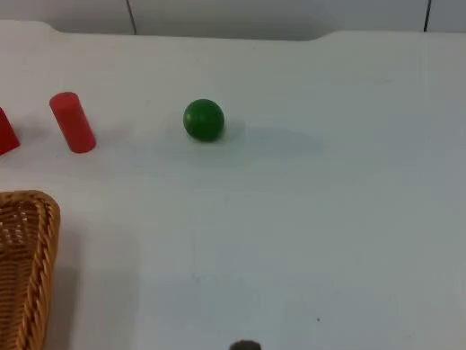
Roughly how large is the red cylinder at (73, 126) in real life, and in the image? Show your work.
Physical size ≈ 6.4 cm
Opposite edges: (60, 94), (85, 152)
Apparent size = √((85 − 60)² + (152 − 94)²) = 63 px
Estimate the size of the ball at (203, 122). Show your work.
Physical size ≈ 4.3 cm
Opposite edges: (203, 99), (203, 140)
Apparent size = 140 − 99 = 41 px
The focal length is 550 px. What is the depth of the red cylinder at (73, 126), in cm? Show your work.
Distance = focal length × physical size ÷ apparent size = 550 × 6.4 ÷ 63 = 55.9 cm
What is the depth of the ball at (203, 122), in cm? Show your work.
Distance = focal length × physical size ÷ apparent size = 550 × 4.3 ÷ 41 = 57.7 cm
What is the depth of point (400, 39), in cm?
73.0
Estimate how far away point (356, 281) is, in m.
0.470
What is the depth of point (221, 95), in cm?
65.9
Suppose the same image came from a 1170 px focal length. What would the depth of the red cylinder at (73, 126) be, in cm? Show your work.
Distance = focal length × physical size ÷ apparent size = 1170 × 6.4 ÷ 63 = 118.9 cm
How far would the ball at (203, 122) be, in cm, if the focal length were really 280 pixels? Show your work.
Distance = focal length × physical size ÷ apparent size = 280 × 4.3 ÷ 41 = 29.4 cm
